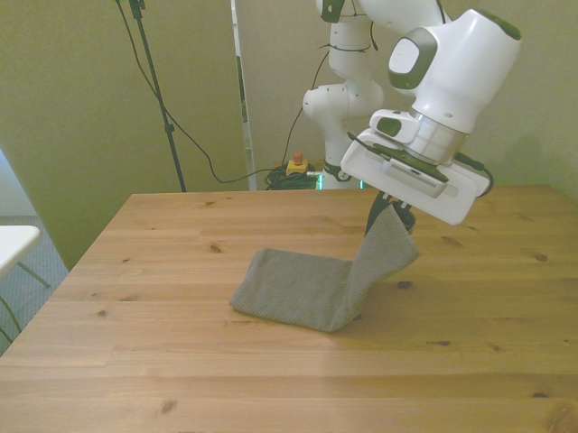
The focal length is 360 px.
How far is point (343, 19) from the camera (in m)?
0.812
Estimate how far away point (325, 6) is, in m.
0.782
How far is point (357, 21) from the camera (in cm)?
82.1
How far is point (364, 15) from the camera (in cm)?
80.0
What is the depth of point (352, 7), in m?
0.780
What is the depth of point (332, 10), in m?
0.783
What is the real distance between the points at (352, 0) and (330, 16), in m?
0.058
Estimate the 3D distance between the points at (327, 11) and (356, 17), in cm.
6.9
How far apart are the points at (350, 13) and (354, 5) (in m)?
0.020
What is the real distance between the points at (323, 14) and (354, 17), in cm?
7.0
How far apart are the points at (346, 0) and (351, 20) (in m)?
0.054
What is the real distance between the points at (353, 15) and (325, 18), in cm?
6.3
